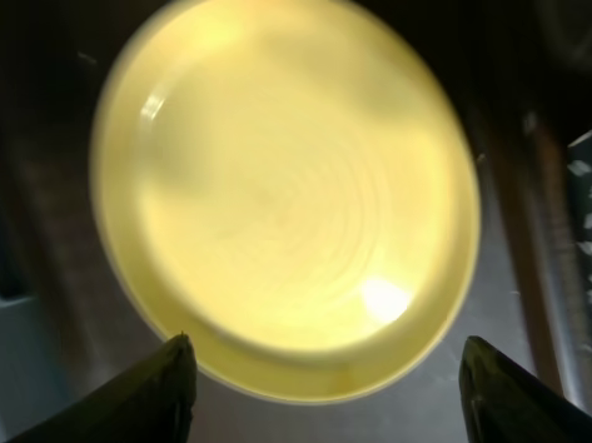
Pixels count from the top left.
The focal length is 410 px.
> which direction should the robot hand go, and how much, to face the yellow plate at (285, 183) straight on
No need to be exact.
Left 2 cm and up 1 cm.
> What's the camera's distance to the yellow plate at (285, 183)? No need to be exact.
Roughly 19 cm.
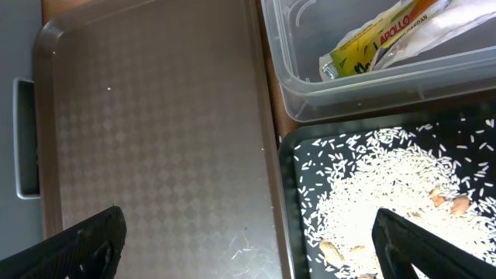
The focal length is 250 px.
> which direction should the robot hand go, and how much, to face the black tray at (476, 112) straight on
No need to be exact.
Right 19 cm and up 0 cm.
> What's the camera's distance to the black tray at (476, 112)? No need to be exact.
Roughly 21 cm.
